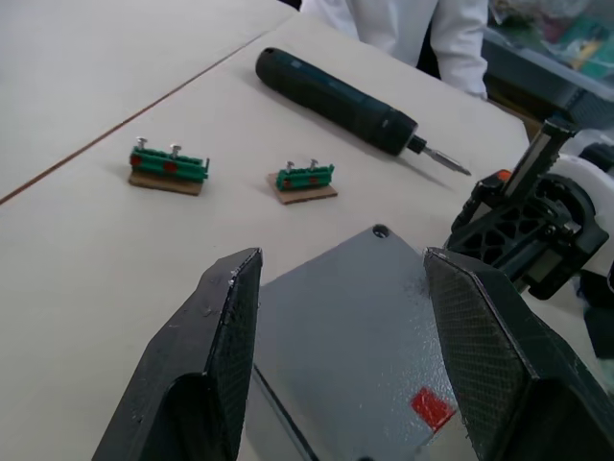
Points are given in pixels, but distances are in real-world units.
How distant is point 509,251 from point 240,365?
127mm

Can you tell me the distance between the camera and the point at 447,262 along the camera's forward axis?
86 millimetres

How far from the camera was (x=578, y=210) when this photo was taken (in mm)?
183

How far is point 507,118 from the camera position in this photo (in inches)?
23.86

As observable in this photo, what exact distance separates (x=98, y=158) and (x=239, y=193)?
0.10 meters

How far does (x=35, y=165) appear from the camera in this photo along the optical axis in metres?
0.23

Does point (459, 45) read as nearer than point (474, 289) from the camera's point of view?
No

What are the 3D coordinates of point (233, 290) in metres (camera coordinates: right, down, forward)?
(-0.014, 0.012, 0.071)

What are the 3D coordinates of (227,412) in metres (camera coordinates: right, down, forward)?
(-0.014, 0.031, 0.063)

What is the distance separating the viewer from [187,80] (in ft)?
1.15

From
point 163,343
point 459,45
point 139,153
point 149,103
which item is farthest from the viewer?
point 459,45

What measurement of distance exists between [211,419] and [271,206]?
0.714 ft

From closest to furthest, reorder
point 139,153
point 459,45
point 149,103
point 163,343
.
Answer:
1. point 163,343
2. point 139,153
3. point 149,103
4. point 459,45

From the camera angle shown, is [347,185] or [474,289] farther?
[347,185]

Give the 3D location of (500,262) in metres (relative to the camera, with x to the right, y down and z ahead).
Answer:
(0.077, 0.014, 0.150)

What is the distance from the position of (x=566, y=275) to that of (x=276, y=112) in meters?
0.27

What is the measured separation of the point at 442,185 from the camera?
375 millimetres

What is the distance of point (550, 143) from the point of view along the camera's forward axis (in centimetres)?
16.8

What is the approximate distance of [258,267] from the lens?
0.303ft

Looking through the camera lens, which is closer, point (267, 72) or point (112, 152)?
point (112, 152)

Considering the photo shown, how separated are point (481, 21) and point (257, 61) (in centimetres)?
63.3

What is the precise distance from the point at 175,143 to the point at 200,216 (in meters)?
0.07

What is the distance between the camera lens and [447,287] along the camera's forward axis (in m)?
0.09
